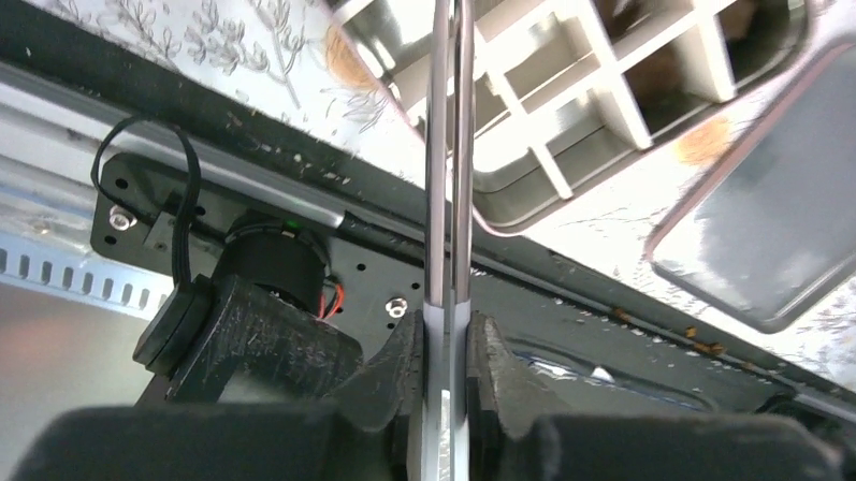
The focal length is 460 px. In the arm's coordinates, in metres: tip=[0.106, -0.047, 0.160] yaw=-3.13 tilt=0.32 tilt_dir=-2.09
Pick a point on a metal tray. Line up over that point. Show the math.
Metal tray: pixel (567, 128)
Spot straight below the gripper: (412, 150)
Error right in the picture ≈ 0.093 m
Error up in the picture ≈ 0.011 m
Picture right, in the arm's axes = (cos(yaw), sin(yaw)) = (cos(-3.13), sin(-3.13)) = (-1.000, -0.012)
Picture up, in the arm's axes = (-sin(yaw), cos(yaw)) = (0.012, -1.000)
Move = error right × picture right + error up × picture up = 0.093 × (-1.000, -0.012) + 0.011 × (0.012, -1.000) = (-0.093, -0.012) m
Target = tip + move = (0.106, -0.047) + (-0.093, -0.012) = (0.013, -0.059) m
Length of the move = √((-0.093)² + (-0.012)²) = 0.094 m
Lined up to begin with (within 0.02 m)? 0.094 ≥ 0.02, so no
